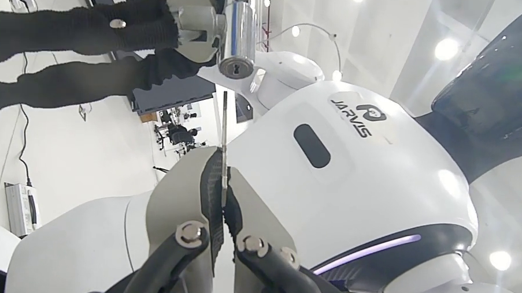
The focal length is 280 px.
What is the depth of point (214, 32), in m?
0.134
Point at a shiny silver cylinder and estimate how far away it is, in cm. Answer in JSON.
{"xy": [240, 38], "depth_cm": 12.5}
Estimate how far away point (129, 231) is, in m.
0.361
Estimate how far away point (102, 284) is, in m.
0.338
